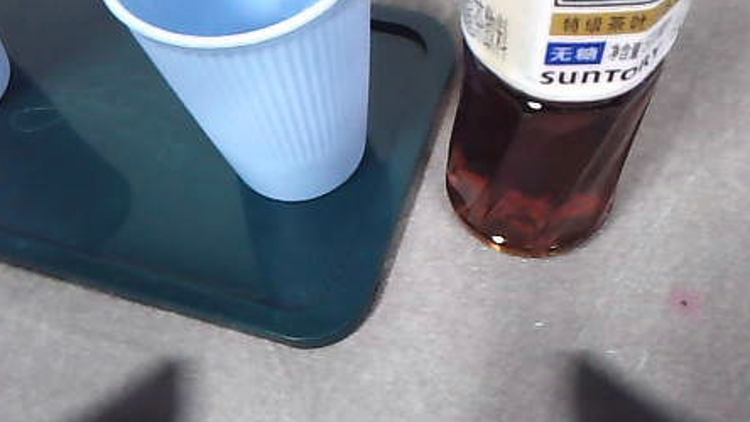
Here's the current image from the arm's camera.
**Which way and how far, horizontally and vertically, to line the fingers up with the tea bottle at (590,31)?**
Right by 5 cm / up by 4 cm

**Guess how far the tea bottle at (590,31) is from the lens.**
18 cm

